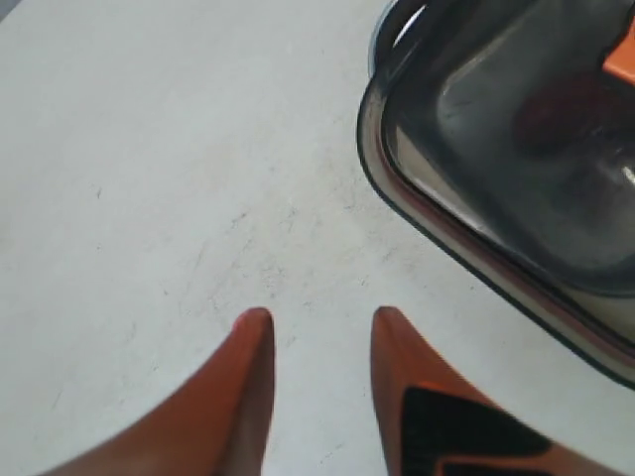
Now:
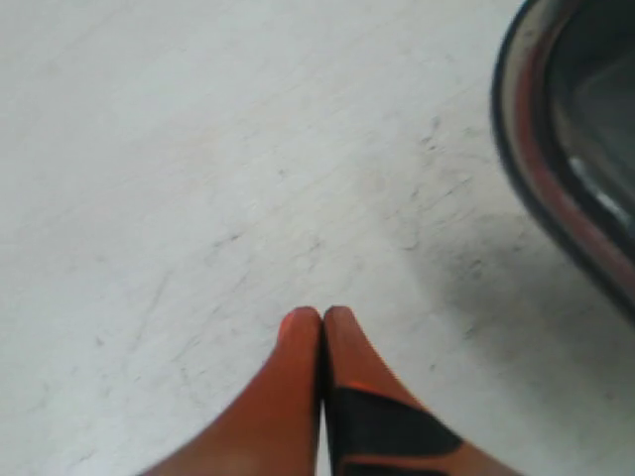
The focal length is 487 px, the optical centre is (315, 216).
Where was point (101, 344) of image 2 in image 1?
[168, 292]
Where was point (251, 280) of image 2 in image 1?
[254, 241]
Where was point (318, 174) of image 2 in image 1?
[292, 166]
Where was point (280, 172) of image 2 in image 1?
[269, 169]
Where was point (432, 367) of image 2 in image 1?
[365, 282]
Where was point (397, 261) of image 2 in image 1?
[342, 216]
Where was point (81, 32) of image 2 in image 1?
[151, 99]
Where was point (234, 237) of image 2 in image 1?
[243, 215]
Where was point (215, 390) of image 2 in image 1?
[235, 313]
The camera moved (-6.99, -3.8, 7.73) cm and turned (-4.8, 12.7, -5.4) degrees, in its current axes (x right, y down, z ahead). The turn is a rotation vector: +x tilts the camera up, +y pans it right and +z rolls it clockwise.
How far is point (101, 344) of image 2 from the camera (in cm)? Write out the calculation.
In image 1: (168, 292)
Lens distortion: small
Corrected for the turn = (168, 292) rotated by (4.8, -12.7, 5.4) degrees = (36, 235)
Parallax in y = 235 − 344 = -109 px
Pixels from centre = 235 − 216 = 19 px
Depth = (focal length × move down − pixels from centre × move ahead) / parallax = (487 × (-3.8) − 19 × 7.73) / (-109) = (-1850.6 − 146.87) / (-109) = -1997.47 / (-109) = 18.3 cm
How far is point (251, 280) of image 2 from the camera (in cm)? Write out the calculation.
In image 1: (254, 241)
Lens distortion: small
Corrected for the turn = (254, 241) rotated by (4.8, -12.7, 5.4) degrees = (139, 189)
Parallax in x = 139 − 251 = -112 px
Pixels from centre = 139 − 315 = -176 px
Depth = (focal length × move right − pixels from centre × move ahead) / parallax = (487 × (-6.99) − (-176) × 7.73) / (-112) = (-3404.13 − (-1360.48)) / (-112) = -2043.65 / (-112) = 18.2 cm
